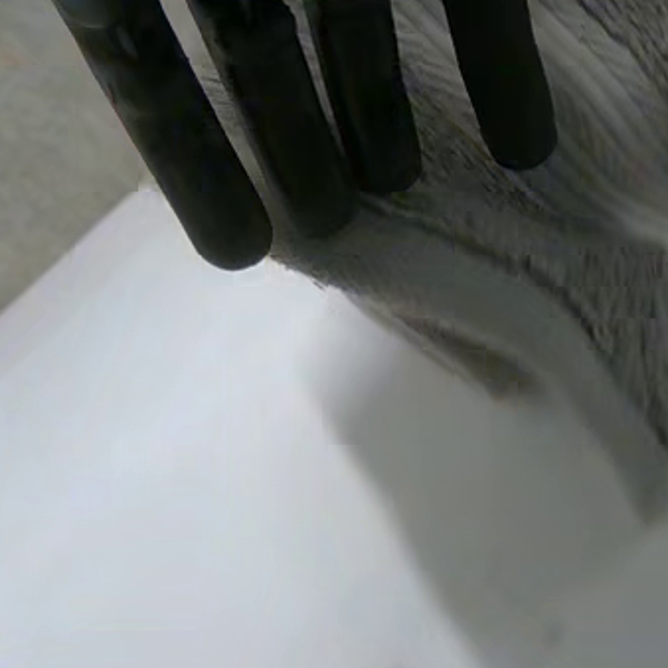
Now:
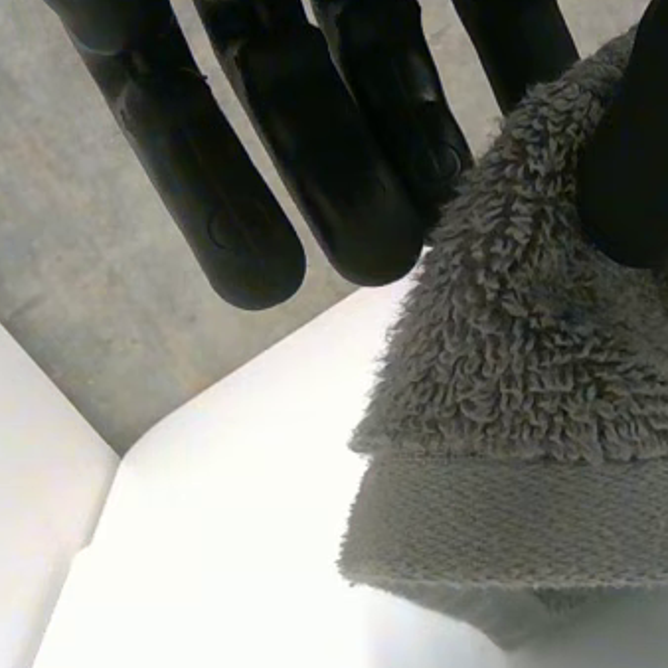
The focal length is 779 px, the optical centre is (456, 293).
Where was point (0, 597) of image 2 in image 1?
out of view
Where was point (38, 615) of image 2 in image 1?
out of view
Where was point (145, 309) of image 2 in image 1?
out of view
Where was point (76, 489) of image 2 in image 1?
out of view
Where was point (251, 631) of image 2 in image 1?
[3, 540]
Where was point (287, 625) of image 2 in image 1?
[30, 528]
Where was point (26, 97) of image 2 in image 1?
out of view
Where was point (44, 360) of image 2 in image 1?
out of view
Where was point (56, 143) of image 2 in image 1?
out of view
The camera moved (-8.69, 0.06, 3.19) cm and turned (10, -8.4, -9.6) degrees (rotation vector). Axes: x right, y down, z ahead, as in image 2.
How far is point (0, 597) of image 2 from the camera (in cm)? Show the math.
Match in image 1: out of view, so can't triangulate
Depth by eye ≈ 40.5 cm
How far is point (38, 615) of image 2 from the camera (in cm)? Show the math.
Match in image 1: out of view, so can't triangulate
Depth by eye ≈ 42.1 cm
